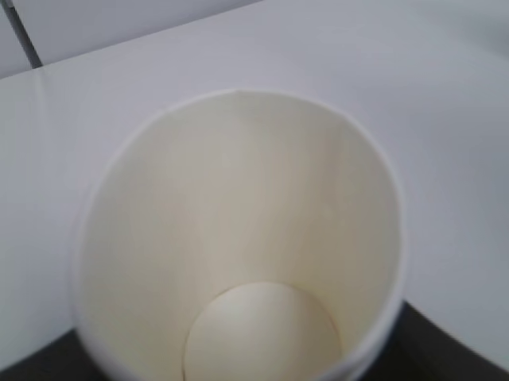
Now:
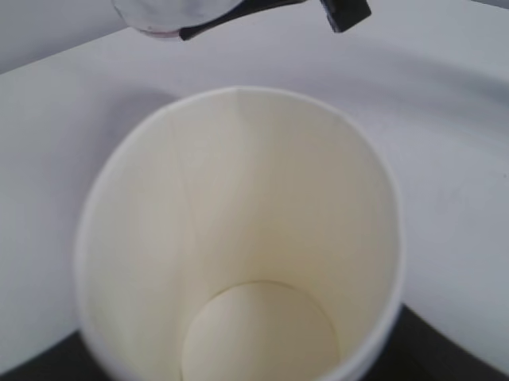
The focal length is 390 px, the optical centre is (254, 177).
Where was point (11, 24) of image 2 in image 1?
out of view
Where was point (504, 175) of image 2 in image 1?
out of view
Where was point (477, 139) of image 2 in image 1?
out of view
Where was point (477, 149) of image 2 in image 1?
out of view
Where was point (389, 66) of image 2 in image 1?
out of view
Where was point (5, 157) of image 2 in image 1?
[224, 79]
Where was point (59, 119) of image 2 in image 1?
[272, 53]
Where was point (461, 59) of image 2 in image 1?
out of view
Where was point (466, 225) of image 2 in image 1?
out of view
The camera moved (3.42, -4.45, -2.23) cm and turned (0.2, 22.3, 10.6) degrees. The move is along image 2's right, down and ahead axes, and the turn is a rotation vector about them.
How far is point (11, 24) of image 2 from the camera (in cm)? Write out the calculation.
Same point in image 1: out of view, so can't triangulate
Depth by eye ~ 37.9 cm
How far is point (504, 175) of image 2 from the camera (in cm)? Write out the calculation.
Same point in image 1: out of view, so can't triangulate
Depth by eye ~ 29.6 cm
